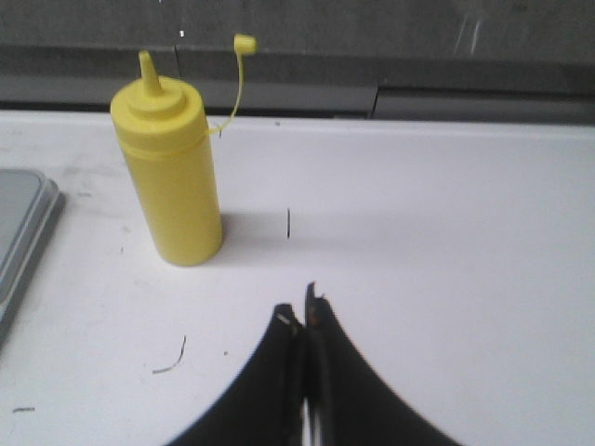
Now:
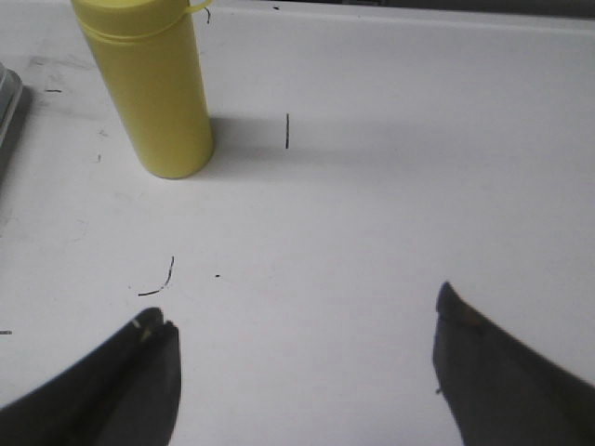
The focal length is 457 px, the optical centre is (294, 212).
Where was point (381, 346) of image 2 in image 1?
hidden
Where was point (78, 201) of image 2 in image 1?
[102, 289]
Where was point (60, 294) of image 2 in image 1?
[83, 373]
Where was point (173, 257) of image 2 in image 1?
[185, 337]
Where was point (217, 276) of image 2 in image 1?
[225, 353]
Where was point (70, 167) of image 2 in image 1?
[96, 259]
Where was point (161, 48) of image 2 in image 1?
[183, 160]
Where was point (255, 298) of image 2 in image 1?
hidden
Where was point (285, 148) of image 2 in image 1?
[287, 237]
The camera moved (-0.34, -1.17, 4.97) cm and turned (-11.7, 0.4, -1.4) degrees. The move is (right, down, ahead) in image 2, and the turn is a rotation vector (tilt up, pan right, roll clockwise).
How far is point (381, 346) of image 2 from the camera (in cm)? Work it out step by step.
In image 1: hidden, so can't triangulate
Estimated depth ~ 32.2 cm
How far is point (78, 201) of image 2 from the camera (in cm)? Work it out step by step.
In image 1: (102, 289)
Lens distortion: small
With the camera's turn undone = (102, 289) rotated by (11.7, -0.4, 1.4) degrees = (100, 190)
Shift in x = 100 - 78 = 22 px
Pixels from centre = 100 - 294 = -194 px
Depth = (focal length * move right - pixels from centre * move ahead) / shift = (457 * (-0.34) - (-194) * 4.97) / 22 = (-155.38 - (-964.18)) / 22 = 808.8 / 22 = 36.8 cm
